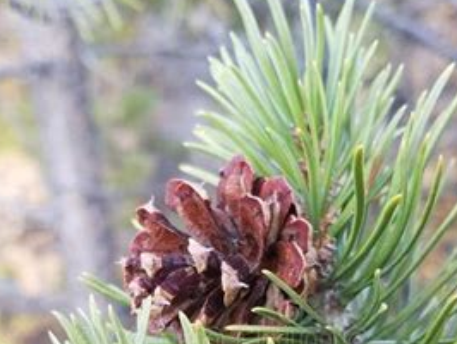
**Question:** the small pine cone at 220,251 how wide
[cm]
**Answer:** 4.0 cm or so.

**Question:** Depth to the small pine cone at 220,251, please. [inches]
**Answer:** About 9.6 in.

